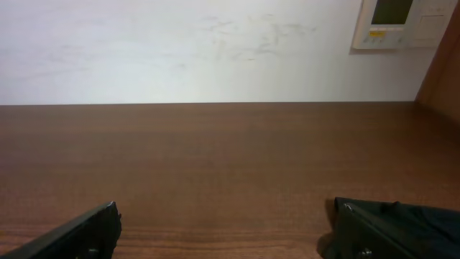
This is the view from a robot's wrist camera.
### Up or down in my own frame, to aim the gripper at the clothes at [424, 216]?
The gripper should go down.

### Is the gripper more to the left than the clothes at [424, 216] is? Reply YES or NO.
YES

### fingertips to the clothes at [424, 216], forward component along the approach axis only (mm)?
That'd be 148 mm.

